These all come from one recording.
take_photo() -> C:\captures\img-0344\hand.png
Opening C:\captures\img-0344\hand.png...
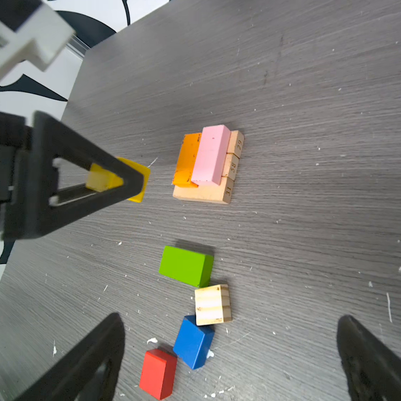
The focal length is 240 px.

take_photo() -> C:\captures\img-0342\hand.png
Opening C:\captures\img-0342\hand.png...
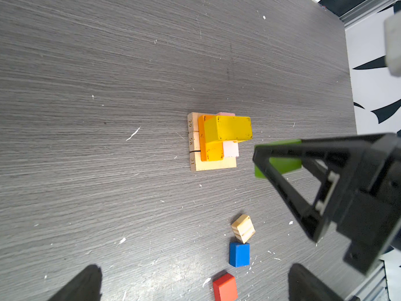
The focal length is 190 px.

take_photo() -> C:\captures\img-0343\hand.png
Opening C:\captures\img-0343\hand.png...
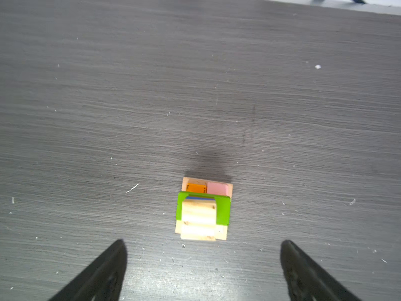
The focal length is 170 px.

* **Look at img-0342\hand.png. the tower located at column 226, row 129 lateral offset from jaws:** Right by 5 cm.
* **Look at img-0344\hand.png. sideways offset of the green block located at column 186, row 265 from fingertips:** Left by 4 cm.
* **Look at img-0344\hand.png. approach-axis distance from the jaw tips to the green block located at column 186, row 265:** 12 cm.
